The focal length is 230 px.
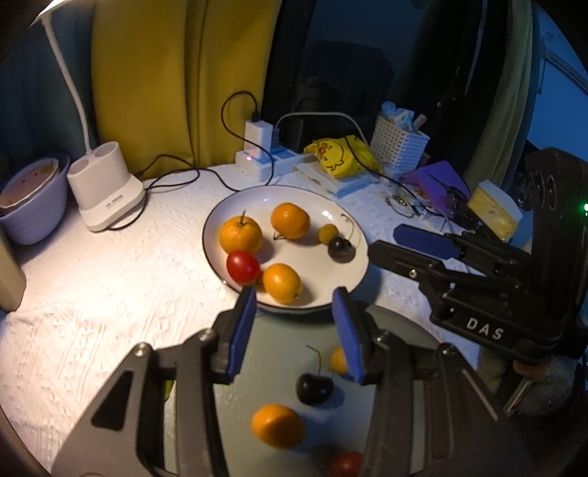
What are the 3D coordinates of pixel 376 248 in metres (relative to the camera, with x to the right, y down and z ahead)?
(0.058, 0.008, 0.149)

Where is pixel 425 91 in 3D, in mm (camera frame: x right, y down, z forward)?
(565, -617, 682)

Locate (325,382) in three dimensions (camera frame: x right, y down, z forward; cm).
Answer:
(2.4, 10.6, 13.7)

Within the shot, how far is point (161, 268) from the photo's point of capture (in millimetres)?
204

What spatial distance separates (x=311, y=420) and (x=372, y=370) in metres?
0.117

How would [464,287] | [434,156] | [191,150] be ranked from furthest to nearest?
[434,156] → [191,150] → [464,287]

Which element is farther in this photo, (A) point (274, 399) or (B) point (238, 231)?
(B) point (238, 231)

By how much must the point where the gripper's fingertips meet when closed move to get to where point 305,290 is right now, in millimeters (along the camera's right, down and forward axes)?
(13, 18, 85)

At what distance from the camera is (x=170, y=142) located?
0.297 m

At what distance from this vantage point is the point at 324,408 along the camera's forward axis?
0.139 m

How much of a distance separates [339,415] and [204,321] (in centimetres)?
13.9

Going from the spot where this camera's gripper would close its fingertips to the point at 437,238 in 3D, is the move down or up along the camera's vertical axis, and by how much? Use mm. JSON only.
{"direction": "up", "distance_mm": 34}

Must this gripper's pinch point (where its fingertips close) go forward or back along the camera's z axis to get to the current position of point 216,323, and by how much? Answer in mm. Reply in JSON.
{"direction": "back", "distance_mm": 43}

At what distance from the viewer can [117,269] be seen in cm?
18.7

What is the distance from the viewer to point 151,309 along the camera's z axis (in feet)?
0.555

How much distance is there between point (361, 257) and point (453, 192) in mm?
320

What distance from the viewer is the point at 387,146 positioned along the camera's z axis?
42.7 centimetres

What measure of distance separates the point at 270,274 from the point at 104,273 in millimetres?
183

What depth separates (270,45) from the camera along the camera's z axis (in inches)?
8.95

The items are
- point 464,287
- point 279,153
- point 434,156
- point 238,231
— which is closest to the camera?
point 464,287

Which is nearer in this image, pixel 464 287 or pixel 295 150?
pixel 464 287

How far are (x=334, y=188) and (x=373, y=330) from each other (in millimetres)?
288

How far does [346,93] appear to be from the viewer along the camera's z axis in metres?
0.502

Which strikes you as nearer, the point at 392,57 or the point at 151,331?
the point at 151,331

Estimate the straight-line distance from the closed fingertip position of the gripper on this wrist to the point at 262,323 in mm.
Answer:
74

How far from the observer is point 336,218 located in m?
0.283

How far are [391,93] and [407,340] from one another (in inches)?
29.15
